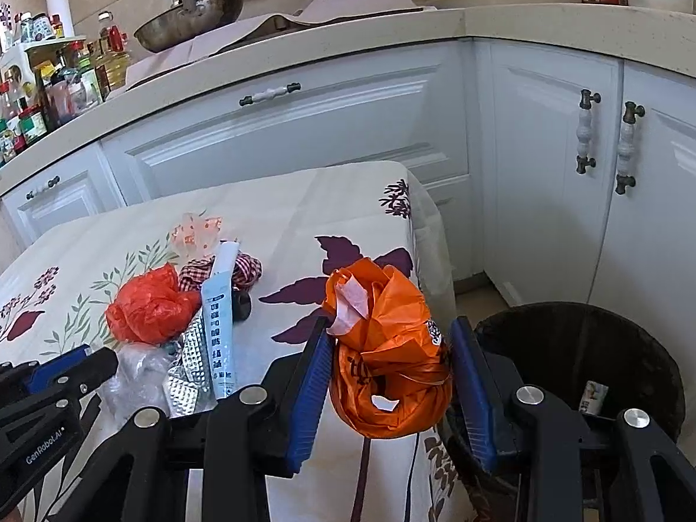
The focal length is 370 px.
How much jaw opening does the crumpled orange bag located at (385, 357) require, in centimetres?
Looks like 3.5 centimetres.
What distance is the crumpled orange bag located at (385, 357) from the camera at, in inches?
Approximately 4.2 inches.
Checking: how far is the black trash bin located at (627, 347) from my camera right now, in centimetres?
It's 38.0 centimetres away.
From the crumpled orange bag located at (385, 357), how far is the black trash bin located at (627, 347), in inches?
About 16.6 inches.
